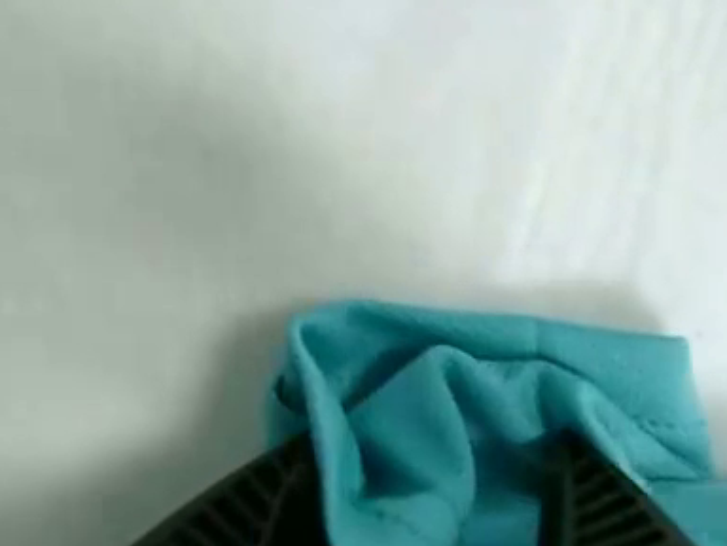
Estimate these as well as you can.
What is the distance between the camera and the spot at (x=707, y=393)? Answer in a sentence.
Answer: It's roughly 0.127 m from the lens.
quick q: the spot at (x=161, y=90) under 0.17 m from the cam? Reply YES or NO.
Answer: YES
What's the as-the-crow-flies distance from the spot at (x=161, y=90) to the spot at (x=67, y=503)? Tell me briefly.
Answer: Around 0.065 m.
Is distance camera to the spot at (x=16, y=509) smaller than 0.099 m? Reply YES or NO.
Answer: NO
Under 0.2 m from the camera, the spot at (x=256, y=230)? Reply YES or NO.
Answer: YES
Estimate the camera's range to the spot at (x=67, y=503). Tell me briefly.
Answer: 0.133 m or so.
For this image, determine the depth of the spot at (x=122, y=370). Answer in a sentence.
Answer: It's about 0.129 m away.
